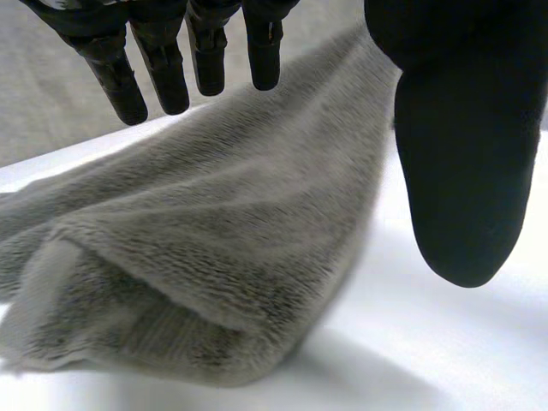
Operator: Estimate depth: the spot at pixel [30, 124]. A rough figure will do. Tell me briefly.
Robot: Depth: 24 inches.
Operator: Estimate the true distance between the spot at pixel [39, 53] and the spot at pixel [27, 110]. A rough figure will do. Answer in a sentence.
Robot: It comes to 4 inches.
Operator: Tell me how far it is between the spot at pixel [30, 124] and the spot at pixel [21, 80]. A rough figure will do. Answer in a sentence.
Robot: It comes to 3 inches.
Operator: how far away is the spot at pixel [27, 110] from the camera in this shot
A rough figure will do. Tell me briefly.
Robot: Somewhere near 23 inches.
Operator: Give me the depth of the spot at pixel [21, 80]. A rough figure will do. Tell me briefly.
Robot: Maybe 23 inches.
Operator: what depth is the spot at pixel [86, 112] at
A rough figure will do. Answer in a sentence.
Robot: It's 26 inches away.
